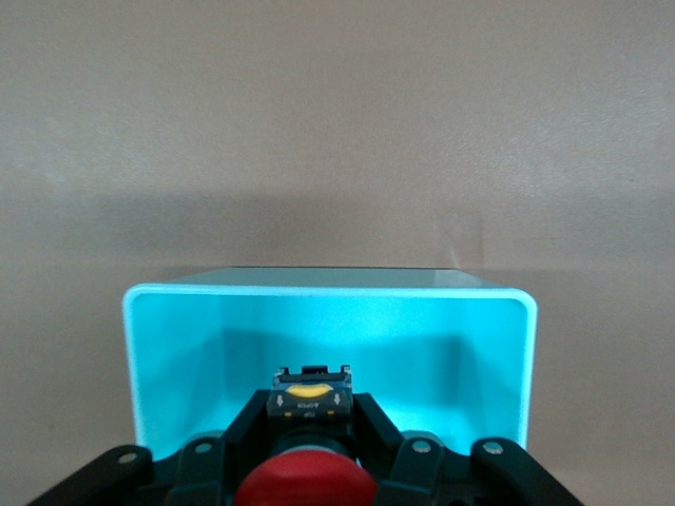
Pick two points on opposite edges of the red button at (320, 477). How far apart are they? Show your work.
Physical span ≈ 3.1 cm
Endpoints: (247, 477), (371, 477)
Apparent span = 371 - 247 = 124 px
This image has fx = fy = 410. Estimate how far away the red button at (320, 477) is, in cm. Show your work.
Depth = focal length · physical span / apparent span = 410 · 3.1 / 124 = 10.2 cm
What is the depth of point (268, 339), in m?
0.225
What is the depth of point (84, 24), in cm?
20.2
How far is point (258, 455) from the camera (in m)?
0.139
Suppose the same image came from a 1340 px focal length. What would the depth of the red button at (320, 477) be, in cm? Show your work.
Depth = focal length · physical span / apparent span = 1340 · 3.1 / 124 = 33.5 cm
